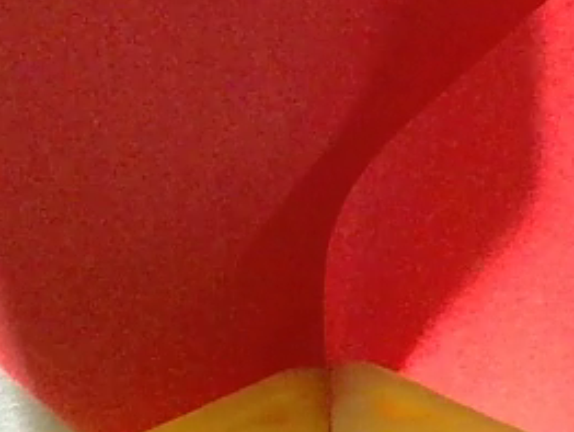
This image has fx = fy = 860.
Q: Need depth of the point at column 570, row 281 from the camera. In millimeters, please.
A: 114
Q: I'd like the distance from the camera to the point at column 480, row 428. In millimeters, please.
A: 78
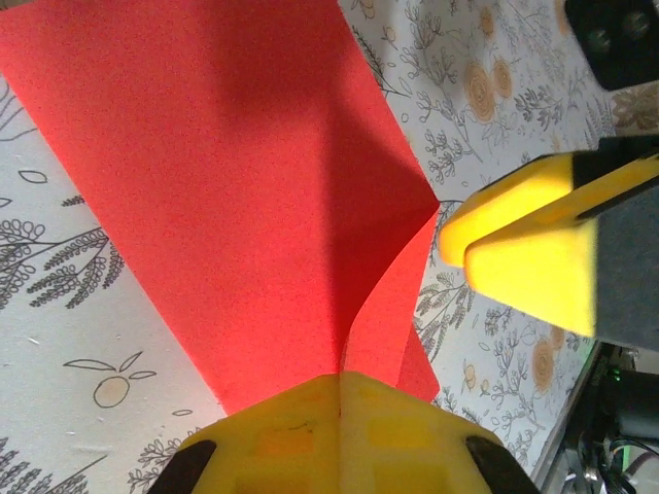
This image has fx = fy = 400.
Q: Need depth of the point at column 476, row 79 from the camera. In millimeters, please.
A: 257
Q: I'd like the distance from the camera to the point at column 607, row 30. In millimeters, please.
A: 145
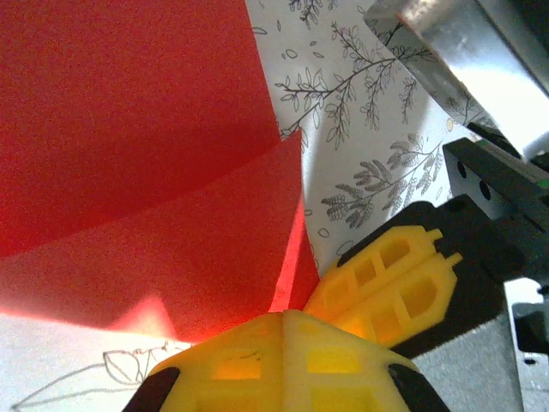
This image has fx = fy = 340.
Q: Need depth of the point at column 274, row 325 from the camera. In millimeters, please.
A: 81
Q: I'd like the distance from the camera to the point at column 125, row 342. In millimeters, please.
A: 81
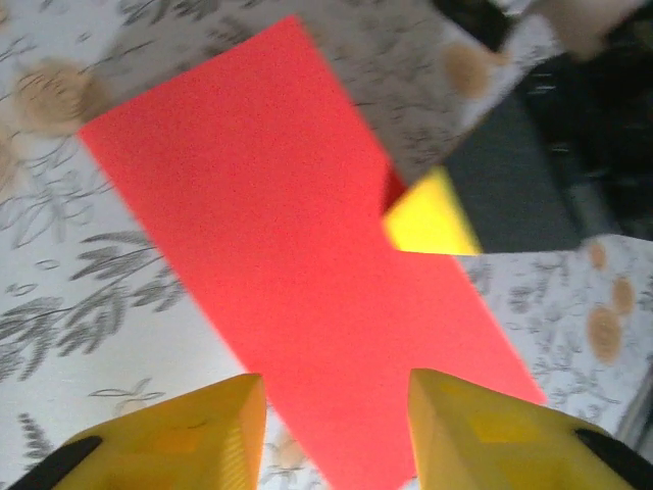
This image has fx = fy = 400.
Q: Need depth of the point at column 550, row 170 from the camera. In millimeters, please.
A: 128
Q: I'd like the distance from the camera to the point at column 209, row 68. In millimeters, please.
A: 156
